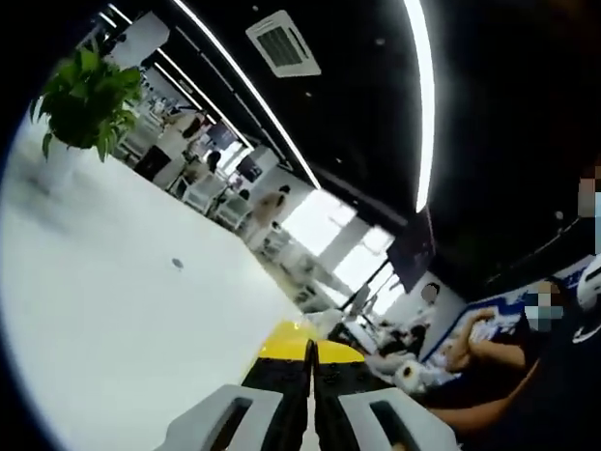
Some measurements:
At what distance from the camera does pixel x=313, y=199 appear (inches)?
approximately 230.8 in
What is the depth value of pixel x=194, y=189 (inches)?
approximately 92.9 in
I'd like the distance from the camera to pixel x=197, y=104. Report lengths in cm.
approximately 480.4 cm
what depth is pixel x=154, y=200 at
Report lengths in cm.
approximately 68.7 cm
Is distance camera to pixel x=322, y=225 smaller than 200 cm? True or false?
false
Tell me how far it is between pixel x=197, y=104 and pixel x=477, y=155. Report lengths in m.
approximately 6.654 m
